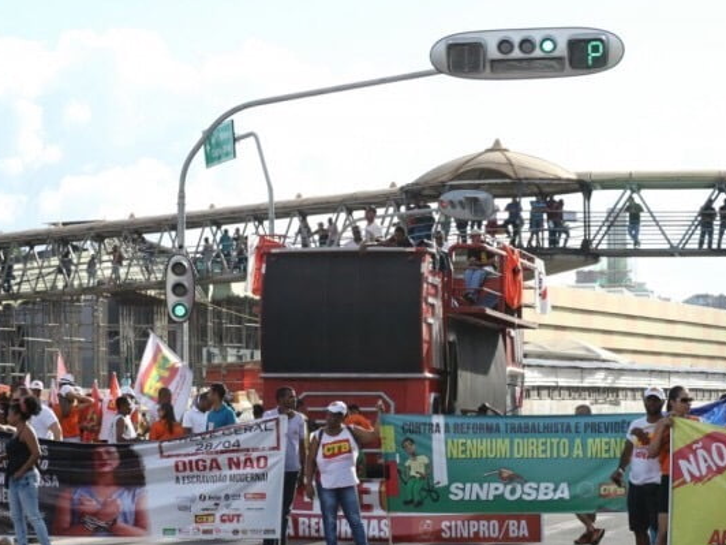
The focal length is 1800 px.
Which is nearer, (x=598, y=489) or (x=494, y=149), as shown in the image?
(x=598, y=489)

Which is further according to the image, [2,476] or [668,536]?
[2,476]

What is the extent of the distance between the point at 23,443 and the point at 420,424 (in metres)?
3.94

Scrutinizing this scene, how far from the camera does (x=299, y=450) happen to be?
675 inches

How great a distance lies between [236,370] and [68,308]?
59.9 ft

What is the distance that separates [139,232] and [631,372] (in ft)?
86.2

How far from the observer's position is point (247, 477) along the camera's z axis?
17019mm

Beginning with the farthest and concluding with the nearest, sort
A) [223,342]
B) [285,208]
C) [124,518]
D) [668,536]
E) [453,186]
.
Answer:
[223,342], [285,208], [453,186], [124,518], [668,536]

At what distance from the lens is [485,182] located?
47237mm

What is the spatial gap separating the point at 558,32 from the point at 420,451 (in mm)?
5339

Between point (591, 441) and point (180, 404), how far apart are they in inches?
333

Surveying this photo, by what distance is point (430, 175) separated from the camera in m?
49.7

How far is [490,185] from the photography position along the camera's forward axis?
47.8 m

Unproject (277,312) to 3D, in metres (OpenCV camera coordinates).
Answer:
(-1.06, 0.49, 22.43)

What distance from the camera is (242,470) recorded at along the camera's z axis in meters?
17.0

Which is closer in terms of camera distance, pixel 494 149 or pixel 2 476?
pixel 2 476

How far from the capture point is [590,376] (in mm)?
72321

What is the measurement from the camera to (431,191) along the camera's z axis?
49338mm

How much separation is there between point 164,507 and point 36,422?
6.38 ft

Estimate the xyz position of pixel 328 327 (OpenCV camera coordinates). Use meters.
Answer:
(-0.43, 0.68, 22.28)

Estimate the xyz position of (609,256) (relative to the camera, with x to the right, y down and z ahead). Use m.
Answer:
(7.06, -0.47, 51.50)

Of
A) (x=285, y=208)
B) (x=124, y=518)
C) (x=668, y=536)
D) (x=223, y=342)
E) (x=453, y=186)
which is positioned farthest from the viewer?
(x=223, y=342)

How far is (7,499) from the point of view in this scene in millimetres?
17859
